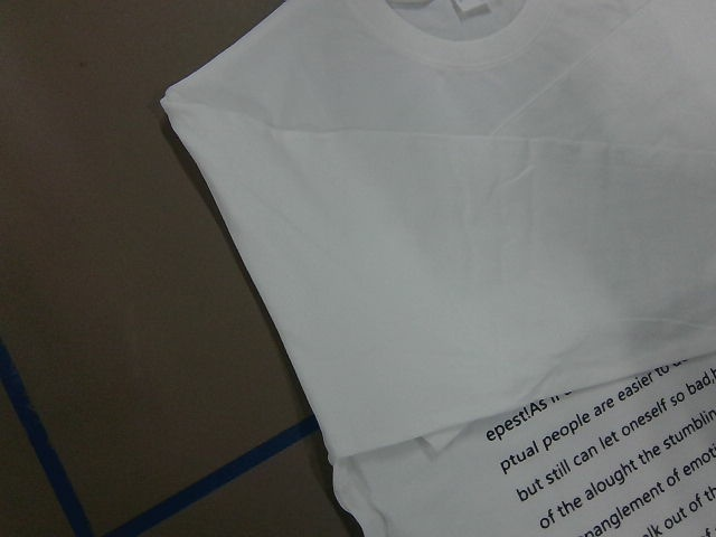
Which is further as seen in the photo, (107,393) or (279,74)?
(279,74)

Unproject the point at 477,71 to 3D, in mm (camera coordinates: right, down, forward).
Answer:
(90, -152, 395)

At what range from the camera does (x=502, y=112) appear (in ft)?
1.29

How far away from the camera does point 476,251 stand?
1.204 feet

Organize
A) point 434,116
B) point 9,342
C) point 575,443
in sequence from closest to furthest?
point 9,342, point 575,443, point 434,116

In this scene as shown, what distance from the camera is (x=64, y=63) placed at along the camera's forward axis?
0.35 metres

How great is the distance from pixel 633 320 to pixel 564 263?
2.51 inches

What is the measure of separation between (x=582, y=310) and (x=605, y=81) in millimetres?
187

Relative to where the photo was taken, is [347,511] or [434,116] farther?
[434,116]

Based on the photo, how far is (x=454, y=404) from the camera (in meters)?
0.34

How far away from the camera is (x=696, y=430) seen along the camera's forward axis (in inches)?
14.42

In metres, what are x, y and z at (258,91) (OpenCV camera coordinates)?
(-0.070, -0.127, 0.367)

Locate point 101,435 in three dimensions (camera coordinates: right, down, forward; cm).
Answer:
(-15.5, 9.9, 31.3)

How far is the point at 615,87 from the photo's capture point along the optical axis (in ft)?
1.35

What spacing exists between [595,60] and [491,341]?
24.3 centimetres

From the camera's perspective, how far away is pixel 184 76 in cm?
36.3

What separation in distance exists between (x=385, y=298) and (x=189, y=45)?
22.5cm

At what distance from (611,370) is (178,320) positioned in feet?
0.97

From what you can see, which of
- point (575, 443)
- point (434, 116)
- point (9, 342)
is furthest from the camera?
point (434, 116)

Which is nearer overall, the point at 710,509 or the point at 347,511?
the point at 347,511

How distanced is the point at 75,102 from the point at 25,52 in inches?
1.95

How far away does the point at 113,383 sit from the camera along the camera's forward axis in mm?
319

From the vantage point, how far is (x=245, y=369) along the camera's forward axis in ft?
1.09
